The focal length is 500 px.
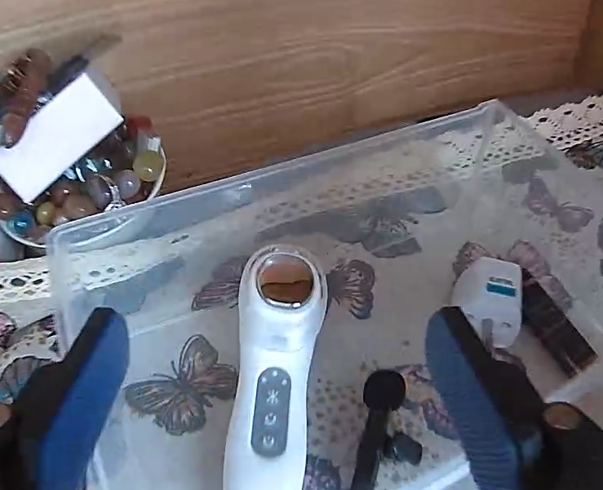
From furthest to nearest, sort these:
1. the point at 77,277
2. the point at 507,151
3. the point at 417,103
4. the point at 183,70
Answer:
the point at 417,103 → the point at 183,70 → the point at 507,151 → the point at 77,277

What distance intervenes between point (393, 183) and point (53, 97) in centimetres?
22.0

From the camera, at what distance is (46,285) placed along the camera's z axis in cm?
24.4

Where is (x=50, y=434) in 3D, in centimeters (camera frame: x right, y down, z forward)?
(-4.3, 3.5, 7.6)

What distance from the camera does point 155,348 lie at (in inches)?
9.82

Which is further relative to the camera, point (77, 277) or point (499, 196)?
point (499, 196)

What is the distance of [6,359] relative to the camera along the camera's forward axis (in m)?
0.226

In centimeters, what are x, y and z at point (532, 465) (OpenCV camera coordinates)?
(3.9, 3.9, 7.3)

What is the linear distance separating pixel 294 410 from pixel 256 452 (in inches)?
1.00

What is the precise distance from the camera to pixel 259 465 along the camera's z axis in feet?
0.634

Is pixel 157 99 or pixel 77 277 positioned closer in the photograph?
pixel 77 277

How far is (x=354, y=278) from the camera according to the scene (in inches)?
11.19

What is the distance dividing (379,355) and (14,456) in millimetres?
201

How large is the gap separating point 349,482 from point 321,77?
0.273 metres

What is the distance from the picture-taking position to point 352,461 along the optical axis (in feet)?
0.703

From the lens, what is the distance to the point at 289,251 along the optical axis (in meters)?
0.247

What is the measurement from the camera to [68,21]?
0.846 feet

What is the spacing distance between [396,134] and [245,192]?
8.6 cm

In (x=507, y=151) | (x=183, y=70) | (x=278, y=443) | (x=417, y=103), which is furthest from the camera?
(x=417, y=103)

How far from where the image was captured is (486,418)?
86 millimetres

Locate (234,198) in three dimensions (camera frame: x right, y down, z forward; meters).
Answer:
(-0.034, -0.024, 0.256)

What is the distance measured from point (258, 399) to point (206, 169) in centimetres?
20.9

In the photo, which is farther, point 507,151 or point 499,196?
point 499,196
